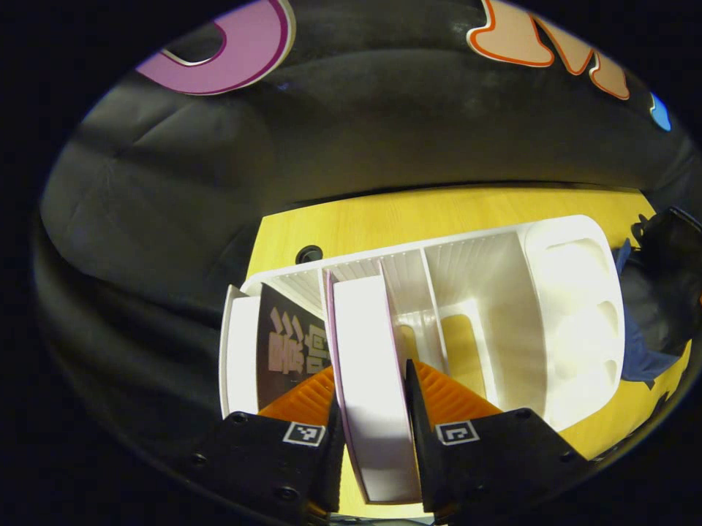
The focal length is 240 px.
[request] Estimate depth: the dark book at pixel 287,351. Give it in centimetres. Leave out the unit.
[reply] 13.0
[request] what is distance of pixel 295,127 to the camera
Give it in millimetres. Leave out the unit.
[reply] 236
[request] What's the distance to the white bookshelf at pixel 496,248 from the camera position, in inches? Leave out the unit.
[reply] 6.7
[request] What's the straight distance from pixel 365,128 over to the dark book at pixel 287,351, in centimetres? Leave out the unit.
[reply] 27.4
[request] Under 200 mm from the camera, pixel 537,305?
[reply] yes
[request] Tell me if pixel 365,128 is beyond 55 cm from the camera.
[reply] no
